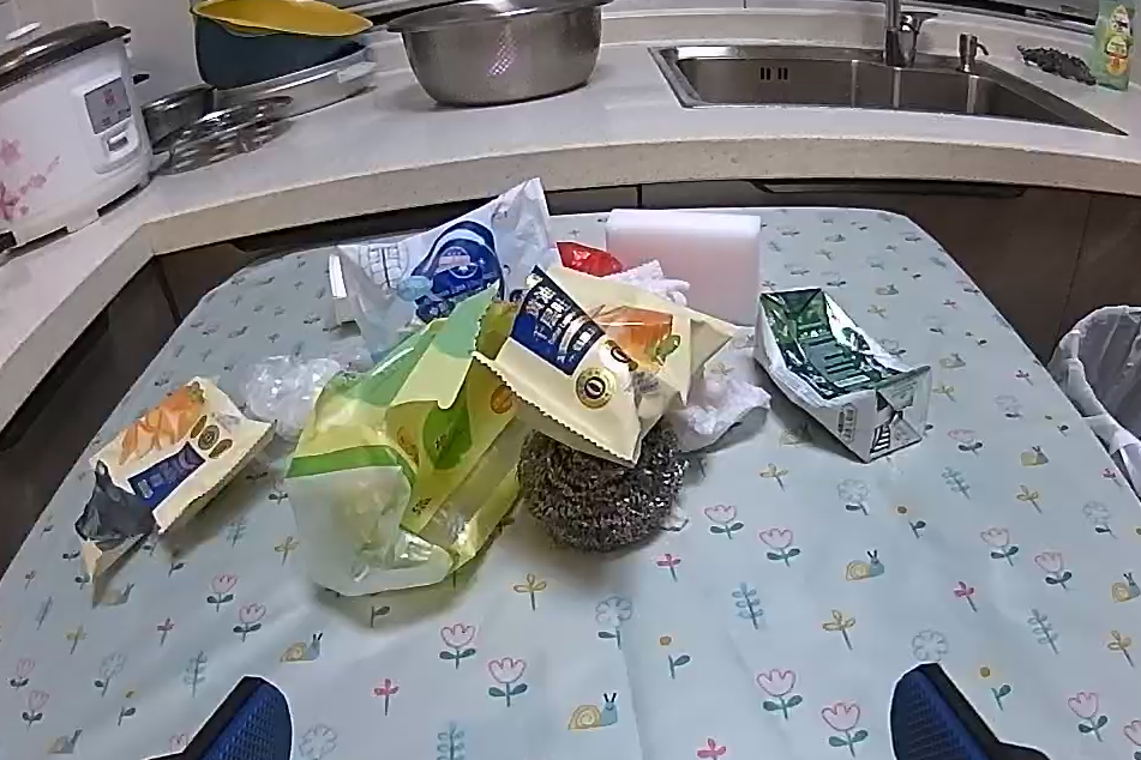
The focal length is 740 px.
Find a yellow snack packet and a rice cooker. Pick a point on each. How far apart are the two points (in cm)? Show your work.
Yellow snack packet: at (592, 354), depth ≈ 28.3 cm
Rice cooker: at (44, 138), depth ≈ 57.5 cm
Offset in the image plane ≈ 65.1 cm
Depth offset = 57.5 - 28.3 = 29.2 cm
Straight-line distance = sqrt(offset in the image plane^2 + depth offset^2) = sqrt(65.1^2 + 29.2^2) = 71.3 cm
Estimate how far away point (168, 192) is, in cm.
70.2
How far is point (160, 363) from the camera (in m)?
0.551
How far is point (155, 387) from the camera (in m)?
0.521
